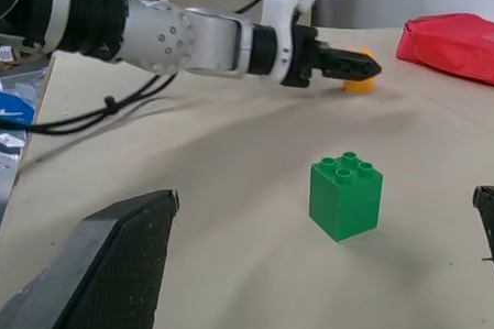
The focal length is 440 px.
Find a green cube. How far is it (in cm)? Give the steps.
Location: (347, 195)
Endpoints: (346, 152), (346, 238)
Size in pixels = 238 - 152 = 86 px
Real size ≈ 5.1 cm
Depth = focal length * real size / size in pixels = 440 * 5.1 / 86 = 26.1 cm
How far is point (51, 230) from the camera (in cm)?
25.7
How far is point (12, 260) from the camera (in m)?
0.23
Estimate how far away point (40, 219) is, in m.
0.27
